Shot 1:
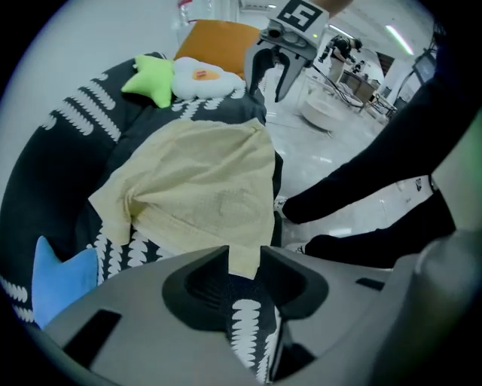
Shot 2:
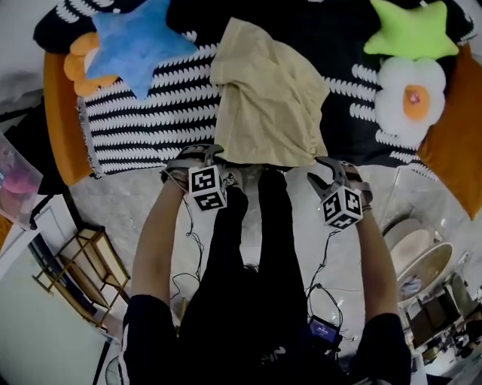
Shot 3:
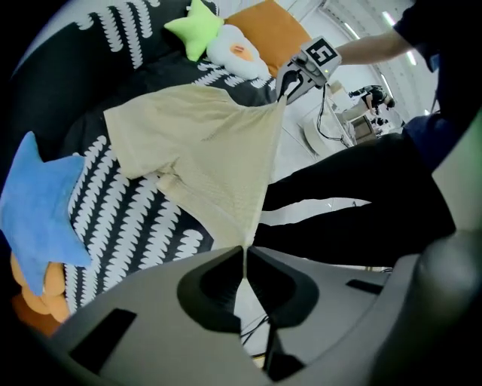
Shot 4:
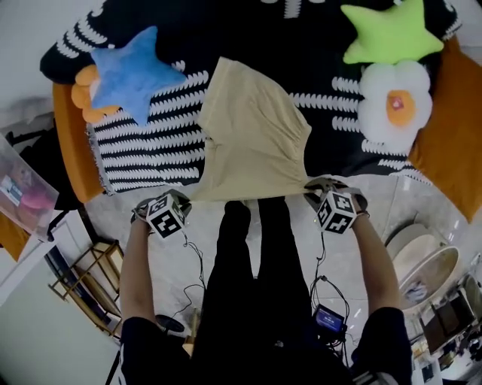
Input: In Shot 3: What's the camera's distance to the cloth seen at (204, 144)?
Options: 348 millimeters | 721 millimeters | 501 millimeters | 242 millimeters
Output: 242 millimeters
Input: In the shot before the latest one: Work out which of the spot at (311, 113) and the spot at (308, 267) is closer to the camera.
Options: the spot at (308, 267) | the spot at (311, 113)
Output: the spot at (308, 267)
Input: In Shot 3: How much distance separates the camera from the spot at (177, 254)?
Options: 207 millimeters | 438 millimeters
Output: 207 millimeters
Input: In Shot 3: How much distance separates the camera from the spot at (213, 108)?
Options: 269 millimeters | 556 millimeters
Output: 269 millimeters
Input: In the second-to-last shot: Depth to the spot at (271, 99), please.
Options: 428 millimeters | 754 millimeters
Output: 428 millimeters
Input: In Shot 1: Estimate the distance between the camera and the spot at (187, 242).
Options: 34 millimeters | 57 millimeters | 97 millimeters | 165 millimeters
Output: 165 millimeters
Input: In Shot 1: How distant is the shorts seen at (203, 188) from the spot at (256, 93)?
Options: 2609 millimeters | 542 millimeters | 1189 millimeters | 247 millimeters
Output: 542 millimeters
